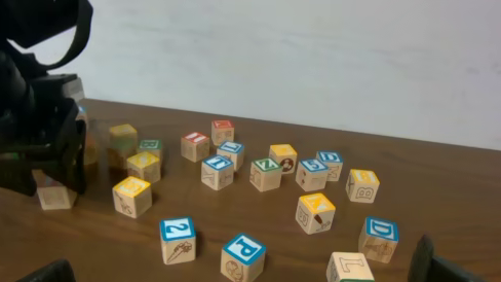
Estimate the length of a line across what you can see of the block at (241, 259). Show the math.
Physical size ~ 4.1 cm
Endpoints: (230, 278), (255, 240)
Size in the image = sqrt((255 - 230)**2 + (278 - 240)**2) = 45 px
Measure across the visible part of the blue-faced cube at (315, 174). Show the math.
Physical size ~ 3.8 cm
Endpoints: (297, 174), (326, 174)
Size in the image = 326 - 297 = 29 px
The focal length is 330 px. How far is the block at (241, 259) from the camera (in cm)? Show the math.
Distance from the camera = focal length * physical size / size in the image = 330 * 4.1 / 45 = 30.1 cm
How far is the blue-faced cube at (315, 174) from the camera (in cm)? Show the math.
Distance from the camera = focal length * physical size / size in the image = 330 * 3.8 / 29 = 43.2 cm
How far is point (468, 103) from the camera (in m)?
0.55
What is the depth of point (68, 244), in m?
0.33
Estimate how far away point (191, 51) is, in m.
0.58
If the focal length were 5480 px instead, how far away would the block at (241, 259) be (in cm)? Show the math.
Distance from the camera = focal length * physical size / size in the image = 5480 * 4.1 / 45 = 499.3 cm
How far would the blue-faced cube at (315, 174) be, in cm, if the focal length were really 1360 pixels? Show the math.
Distance from the camera = focal length * physical size / size in the image = 1360 * 3.8 / 29 = 178.2 cm
